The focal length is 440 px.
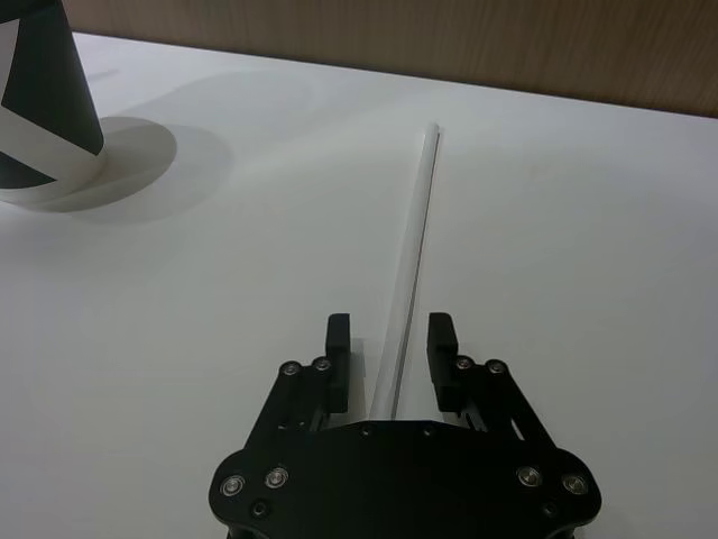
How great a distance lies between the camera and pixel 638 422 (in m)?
0.165

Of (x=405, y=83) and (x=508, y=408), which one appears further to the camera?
(x=405, y=83)

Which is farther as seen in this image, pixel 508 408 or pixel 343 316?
pixel 343 316

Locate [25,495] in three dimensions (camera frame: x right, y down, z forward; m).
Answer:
(-0.108, 0.073, 0.140)

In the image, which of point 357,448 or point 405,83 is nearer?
point 357,448

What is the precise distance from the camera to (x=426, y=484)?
10.2 cm

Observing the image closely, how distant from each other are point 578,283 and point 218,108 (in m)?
0.252

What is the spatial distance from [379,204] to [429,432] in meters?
0.149

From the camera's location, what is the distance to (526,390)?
176 millimetres

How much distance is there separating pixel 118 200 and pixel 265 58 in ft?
0.609

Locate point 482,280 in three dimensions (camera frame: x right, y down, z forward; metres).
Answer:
(0.058, 0.005, 0.209)

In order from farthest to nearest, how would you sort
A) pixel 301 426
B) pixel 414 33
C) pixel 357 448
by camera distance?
pixel 414 33
pixel 301 426
pixel 357 448

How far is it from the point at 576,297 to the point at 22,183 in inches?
10.84

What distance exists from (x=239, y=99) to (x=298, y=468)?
27.4 cm

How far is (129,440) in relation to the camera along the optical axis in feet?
0.530

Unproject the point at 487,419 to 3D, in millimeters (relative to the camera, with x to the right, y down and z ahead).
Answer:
(40, 47, 138)

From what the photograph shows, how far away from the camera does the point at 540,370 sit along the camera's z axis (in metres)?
0.179

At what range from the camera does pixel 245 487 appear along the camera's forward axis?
0.341 feet

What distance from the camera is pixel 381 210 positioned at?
0.240m

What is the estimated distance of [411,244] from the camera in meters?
0.223

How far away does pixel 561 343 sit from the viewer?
0.615 feet

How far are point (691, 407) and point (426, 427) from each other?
0.123 meters

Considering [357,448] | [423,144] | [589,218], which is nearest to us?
[357,448]
